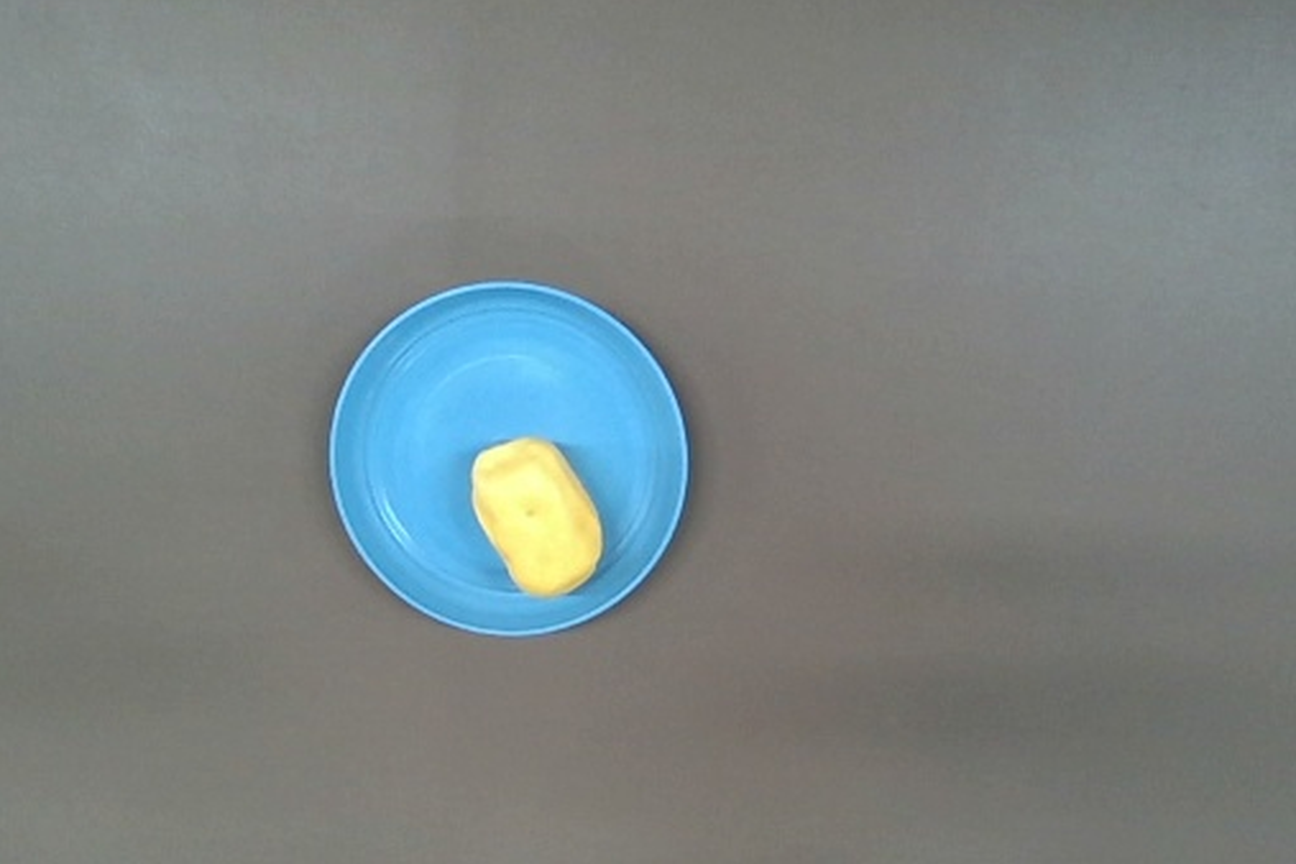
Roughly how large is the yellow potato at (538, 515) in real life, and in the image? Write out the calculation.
Real size ≈ 8.8 cm
Endpoints: (496, 446), (579, 584)
Size in the image = √((579 - 496)² + (584 - 446)²) = 161 px
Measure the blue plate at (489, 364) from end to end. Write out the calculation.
Real size ≈ 19.8 cm
Endpoints: (331, 458), (686, 458)
Size in the image = 686 - 331 = 355 px
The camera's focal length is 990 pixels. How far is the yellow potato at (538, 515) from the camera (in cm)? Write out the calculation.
Depth = focal length · real size / size in the image = 990 · 8.8 / 161 = 54.1 cm
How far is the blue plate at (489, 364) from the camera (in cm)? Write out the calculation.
Depth = focal length · real size / size in the image = 990 · 19.8 / 355 = 55.2 cm
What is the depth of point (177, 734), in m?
0.611
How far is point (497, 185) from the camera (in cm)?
53.6
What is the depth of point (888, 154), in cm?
53.1
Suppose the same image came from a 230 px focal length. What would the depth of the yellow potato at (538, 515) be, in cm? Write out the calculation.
Depth = focal length · real size / size in the image = 230 · 8.8 / 161 = 12.6 cm
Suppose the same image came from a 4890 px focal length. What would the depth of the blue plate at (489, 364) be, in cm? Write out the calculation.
Depth = focal length · real size / size in the image = 4890 · 19.8 / 355 = 272.7 cm
